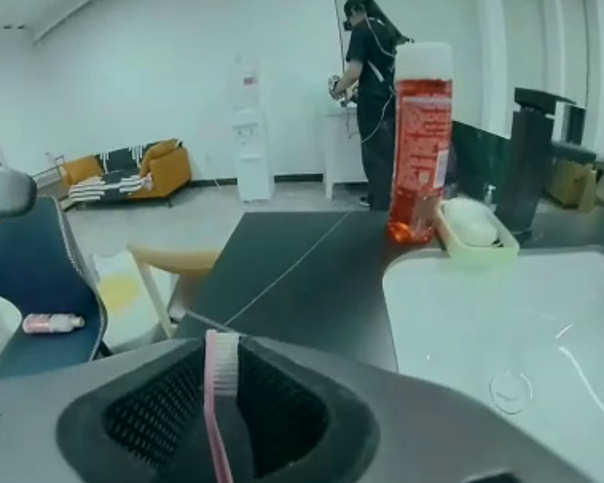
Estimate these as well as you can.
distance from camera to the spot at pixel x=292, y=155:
253 centimetres
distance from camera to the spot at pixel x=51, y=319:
45 centimetres
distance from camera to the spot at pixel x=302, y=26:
184 centimetres
